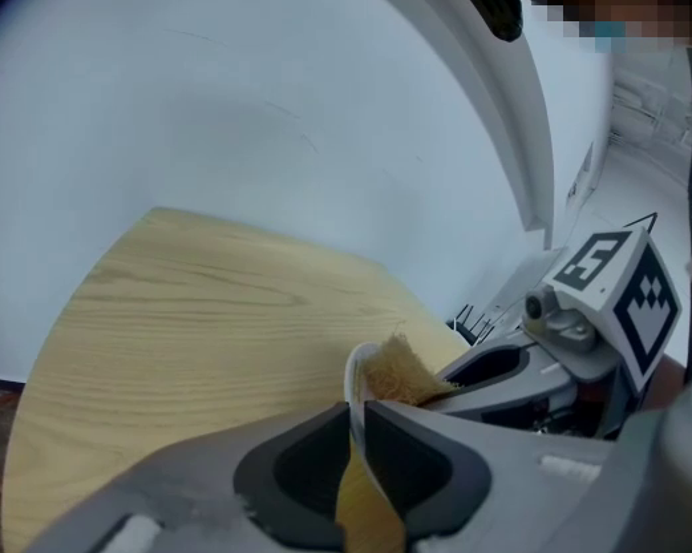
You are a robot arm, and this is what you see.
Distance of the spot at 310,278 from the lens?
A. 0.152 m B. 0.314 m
B
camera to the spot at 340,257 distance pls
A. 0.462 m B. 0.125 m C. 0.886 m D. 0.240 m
A
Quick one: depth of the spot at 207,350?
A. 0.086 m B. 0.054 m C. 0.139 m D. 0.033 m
C
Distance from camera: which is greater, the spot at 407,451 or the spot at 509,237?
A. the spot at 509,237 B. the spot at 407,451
A
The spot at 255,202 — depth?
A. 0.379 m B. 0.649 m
A
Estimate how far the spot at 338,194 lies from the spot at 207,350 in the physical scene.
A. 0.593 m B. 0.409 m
B
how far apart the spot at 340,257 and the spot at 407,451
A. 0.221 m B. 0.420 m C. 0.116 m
B
